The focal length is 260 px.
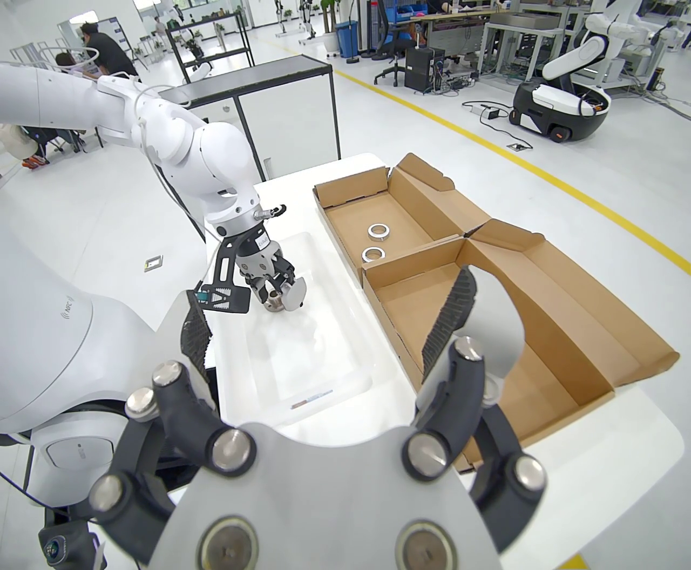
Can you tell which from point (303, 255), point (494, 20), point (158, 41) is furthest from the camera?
point (158, 41)

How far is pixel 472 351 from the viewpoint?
74 millimetres

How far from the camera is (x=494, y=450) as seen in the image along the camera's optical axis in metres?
0.066

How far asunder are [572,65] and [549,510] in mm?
3039

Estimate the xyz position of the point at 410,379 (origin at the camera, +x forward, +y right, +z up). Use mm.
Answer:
(386, 114, -160)

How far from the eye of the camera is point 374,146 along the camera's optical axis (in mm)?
2363

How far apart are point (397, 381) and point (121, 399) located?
1.392 feet

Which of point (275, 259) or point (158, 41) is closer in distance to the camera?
point (275, 259)

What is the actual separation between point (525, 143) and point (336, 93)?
8.049 feet

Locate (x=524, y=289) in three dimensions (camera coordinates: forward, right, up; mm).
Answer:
(411, 312, -26)

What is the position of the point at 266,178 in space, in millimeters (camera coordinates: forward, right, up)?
(1150, -300, 420)

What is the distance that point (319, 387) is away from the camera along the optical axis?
16.04 inches

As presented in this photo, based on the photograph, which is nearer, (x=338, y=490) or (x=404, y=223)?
(x=338, y=490)

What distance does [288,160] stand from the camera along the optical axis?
1.127m

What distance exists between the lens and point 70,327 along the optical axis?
35.2 centimetres

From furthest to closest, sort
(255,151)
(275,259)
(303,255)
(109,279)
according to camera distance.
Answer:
(109,279), (255,151), (303,255), (275,259)

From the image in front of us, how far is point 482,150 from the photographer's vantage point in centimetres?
209.9

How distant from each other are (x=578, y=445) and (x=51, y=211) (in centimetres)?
393.7

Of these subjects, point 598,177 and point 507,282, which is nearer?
point 507,282

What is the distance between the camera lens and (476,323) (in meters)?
0.079

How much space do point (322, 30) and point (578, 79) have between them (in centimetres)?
460.3

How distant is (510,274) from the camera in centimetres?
43.6

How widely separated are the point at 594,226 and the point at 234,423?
2059 millimetres
